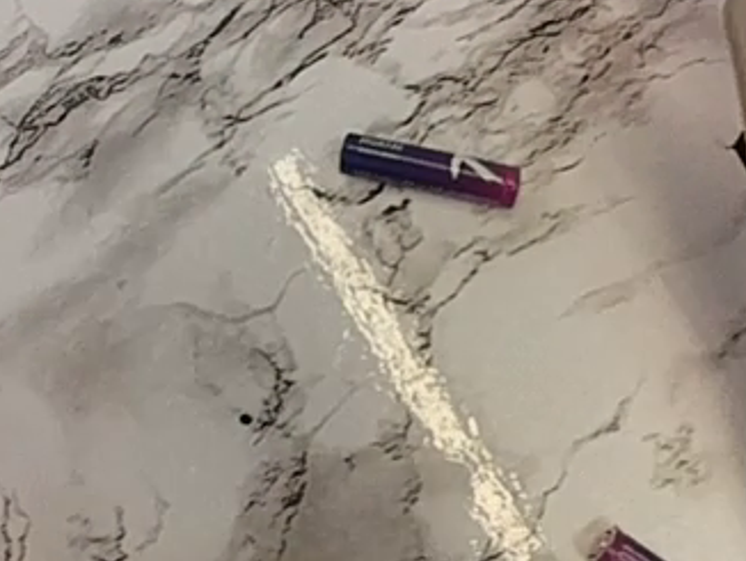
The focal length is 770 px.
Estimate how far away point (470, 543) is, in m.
0.165
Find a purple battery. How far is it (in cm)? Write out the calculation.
Pixel: (371, 156)
Endpoints: (341, 151), (518, 187)
Apparent size = √((518 − 341)² + (187 − 151)²) = 181 px
True size ≈ 4.3 cm
Depth = focal length × true size ÷ apparent size = 770 × 4.3 ÷ 181 = 18.3 cm
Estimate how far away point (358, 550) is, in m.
0.165
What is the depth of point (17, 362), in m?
0.177
